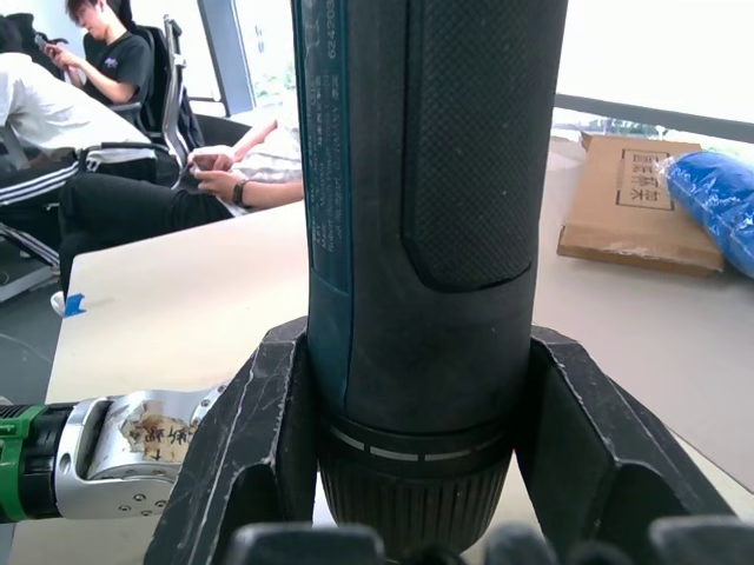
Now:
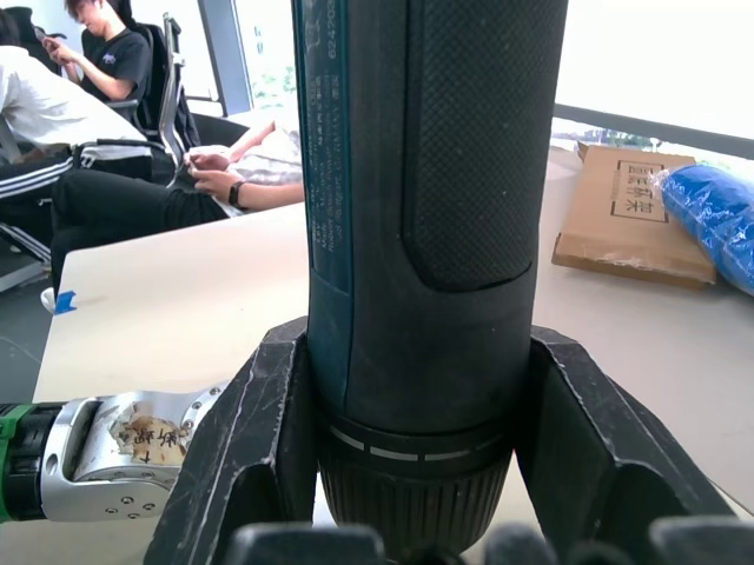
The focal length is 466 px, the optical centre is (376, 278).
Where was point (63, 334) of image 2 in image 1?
[73, 337]
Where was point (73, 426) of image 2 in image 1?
[85, 426]
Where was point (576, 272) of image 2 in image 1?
[582, 262]
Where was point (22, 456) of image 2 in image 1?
[36, 455]
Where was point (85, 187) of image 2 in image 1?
[91, 191]
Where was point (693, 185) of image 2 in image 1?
[698, 172]
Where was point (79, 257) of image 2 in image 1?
[86, 260]
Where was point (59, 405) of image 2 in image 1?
[70, 405]
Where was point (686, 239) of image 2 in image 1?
[692, 227]
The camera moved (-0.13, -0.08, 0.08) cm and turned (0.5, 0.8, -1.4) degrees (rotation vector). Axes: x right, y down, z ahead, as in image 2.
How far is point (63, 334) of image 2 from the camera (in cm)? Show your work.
Same point in image 1: (73, 337)
Lens distortion: small
Corrected for the turn = (73, 337) rotated by (-0.5, -0.8, 1.4) degrees = (62, 334)
Parallax in x = 62 − 63 = -1 px, too small to triangulate
Depth by eye ≈ 43.2 cm
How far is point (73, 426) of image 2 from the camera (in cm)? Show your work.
Same point in image 1: (85, 426)
Lens distortion: small
Corrected for the turn = (85, 426) rotated by (-0.5, -0.8, 1.4) degrees = (71, 425)
Parallax in x = 71 − 73 = -2 px, too small to triangulate
Depth by eye ≈ 21.9 cm
